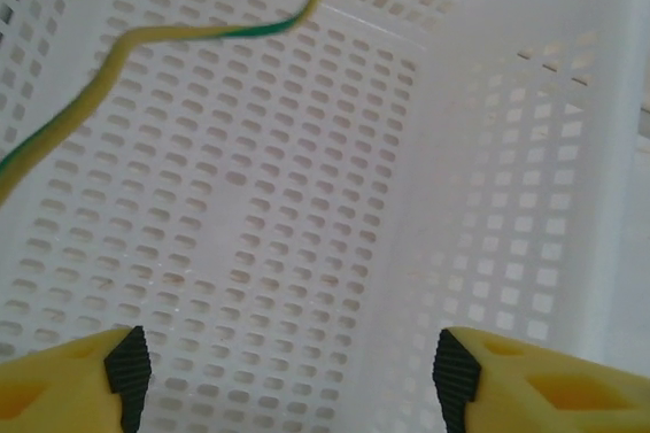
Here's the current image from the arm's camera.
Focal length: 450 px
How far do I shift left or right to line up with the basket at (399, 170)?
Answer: My estimate is 0.062 m to the right.
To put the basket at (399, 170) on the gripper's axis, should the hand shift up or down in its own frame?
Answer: Move the gripper down.
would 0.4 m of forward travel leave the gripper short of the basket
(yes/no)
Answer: No.
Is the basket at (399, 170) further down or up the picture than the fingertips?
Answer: The basket at (399, 170) is further up in the picture.
